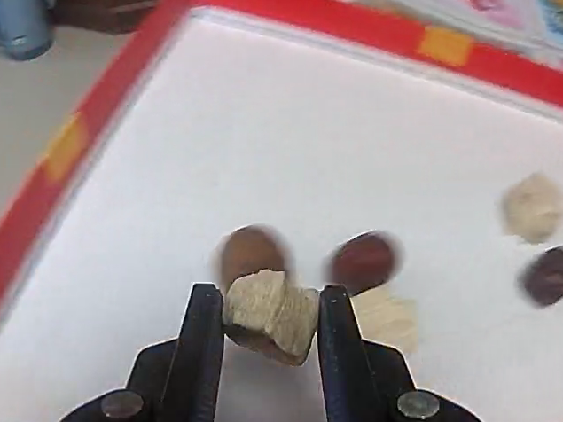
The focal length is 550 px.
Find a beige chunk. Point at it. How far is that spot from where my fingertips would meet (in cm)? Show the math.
Where the fingertips would meet: pixel (268, 301), depth ≈ 13.1 cm
Beige chunk: pixel (273, 316), depth ≈ 11.4 cm
Ahead = object depth - fingertip depth = 11.4 - 13.1 = -1.7 cm
Right of the fingertips ≈ 0.1 cm
Down from the fingertips ≈ -0.1 cm
Straight-line distance = √(ahead² + right² + down²) = √((-1.7)² + 0.1² + (-0.1)²) = 1.7 cm
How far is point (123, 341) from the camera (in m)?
0.160
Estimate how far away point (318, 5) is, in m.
0.270
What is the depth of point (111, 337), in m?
0.160
